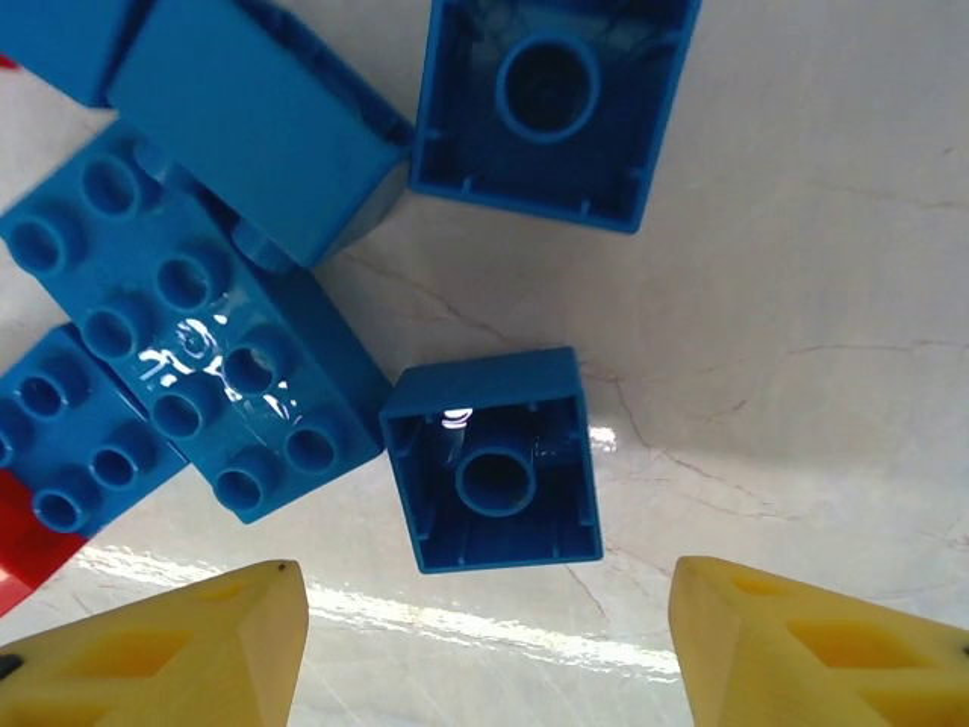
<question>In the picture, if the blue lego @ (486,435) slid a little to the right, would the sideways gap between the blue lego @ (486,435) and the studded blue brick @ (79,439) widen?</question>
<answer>yes</answer>
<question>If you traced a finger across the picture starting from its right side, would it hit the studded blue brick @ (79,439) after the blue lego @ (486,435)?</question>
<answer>yes</answer>
